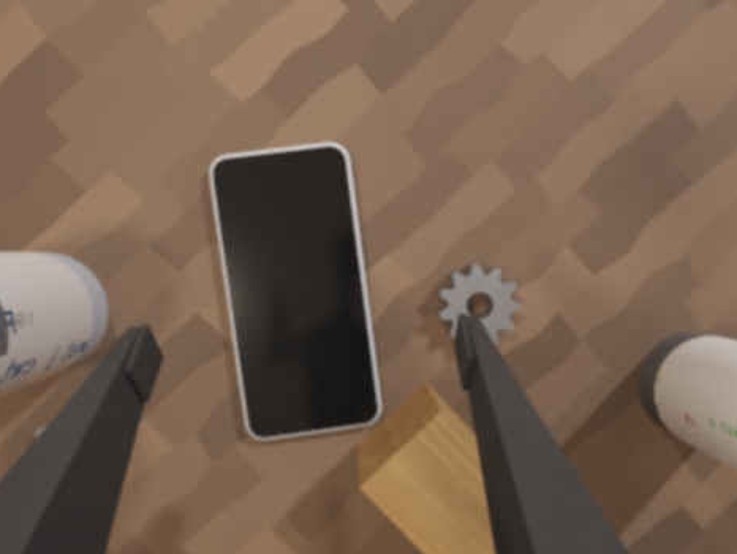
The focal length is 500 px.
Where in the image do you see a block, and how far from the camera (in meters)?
[432, 485], 0.221 meters

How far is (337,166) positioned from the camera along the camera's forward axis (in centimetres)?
25.5

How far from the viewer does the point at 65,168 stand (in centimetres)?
25.9

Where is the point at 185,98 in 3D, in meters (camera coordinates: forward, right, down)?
(0.259, -0.093, -0.091)

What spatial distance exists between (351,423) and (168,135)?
0.176m

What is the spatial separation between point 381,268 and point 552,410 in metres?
0.122

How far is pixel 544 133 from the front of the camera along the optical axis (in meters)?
0.266

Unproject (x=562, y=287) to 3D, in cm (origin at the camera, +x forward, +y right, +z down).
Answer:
(27.1, 10.5, 0.6)

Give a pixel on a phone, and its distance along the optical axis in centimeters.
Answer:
(296, 290), 25.7 centimeters

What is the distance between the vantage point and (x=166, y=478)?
0.878 ft

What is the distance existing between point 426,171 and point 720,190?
16.1cm

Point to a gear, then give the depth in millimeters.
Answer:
(487, 288), 257 millimeters

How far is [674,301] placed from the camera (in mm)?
273

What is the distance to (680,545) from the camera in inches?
11.01

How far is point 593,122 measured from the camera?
0.267 m

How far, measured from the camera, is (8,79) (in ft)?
0.839

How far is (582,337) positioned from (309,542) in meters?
0.185
